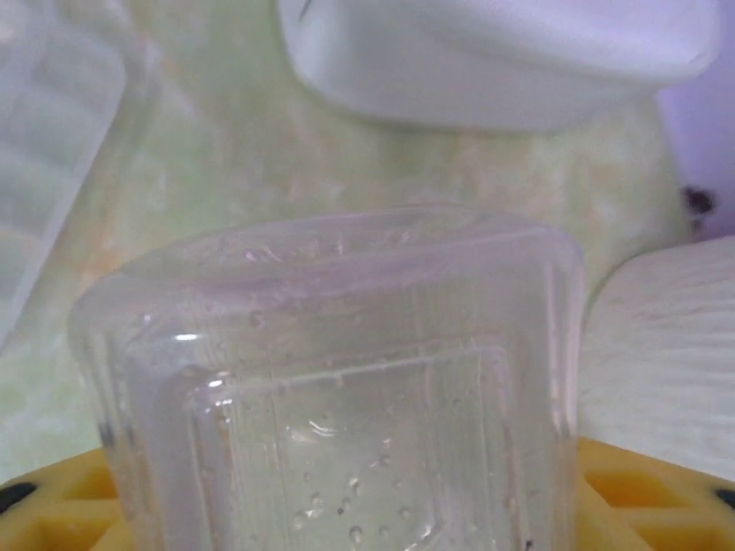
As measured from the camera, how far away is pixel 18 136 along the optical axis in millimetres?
162

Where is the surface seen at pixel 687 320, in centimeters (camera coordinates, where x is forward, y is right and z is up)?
(24.3, 17.4, -2.5)

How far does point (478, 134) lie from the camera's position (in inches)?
10.98

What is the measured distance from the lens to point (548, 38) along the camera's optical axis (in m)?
0.184

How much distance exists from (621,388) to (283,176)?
226mm

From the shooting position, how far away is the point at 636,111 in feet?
1.186

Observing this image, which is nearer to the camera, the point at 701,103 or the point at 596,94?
the point at 596,94

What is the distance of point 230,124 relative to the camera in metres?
0.209

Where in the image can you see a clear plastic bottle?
(333,379)

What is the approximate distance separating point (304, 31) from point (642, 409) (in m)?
0.263

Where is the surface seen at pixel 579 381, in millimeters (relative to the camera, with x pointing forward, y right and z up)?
(289, 137, -69)

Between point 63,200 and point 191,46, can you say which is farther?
point 191,46

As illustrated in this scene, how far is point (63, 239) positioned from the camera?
0.566 ft

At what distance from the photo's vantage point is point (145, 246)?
188 millimetres

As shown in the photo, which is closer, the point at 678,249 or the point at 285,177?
the point at 285,177

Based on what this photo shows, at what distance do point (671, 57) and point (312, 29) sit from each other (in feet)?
0.578

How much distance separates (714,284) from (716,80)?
0.226 meters

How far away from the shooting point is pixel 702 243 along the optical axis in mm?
293
